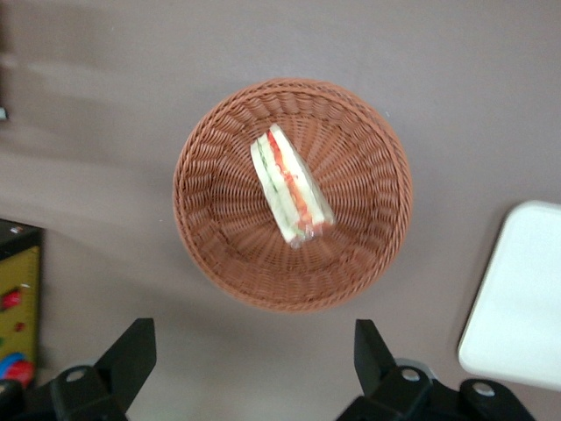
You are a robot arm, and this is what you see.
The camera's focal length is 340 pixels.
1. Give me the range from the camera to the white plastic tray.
The depth is 501 mm.
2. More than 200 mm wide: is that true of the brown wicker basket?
yes
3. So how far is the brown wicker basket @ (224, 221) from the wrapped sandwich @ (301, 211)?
Somewhere around 158 mm.
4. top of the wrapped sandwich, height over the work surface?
Its top is 134 mm up.
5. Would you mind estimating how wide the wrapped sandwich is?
Maybe 55 mm.
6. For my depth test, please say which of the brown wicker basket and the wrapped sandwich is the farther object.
I think the brown wicker basket.
